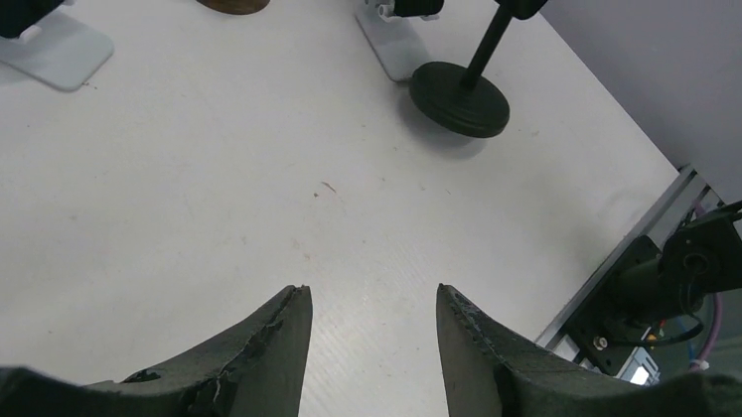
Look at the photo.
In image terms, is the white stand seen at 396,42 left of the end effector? no
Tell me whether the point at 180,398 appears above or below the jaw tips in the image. below
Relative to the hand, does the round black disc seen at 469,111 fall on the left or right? right
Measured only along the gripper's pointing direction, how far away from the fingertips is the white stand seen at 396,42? approx. 0.414 m
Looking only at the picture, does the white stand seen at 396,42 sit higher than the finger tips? yes
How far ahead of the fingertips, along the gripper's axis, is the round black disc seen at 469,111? approx. 0.302 m
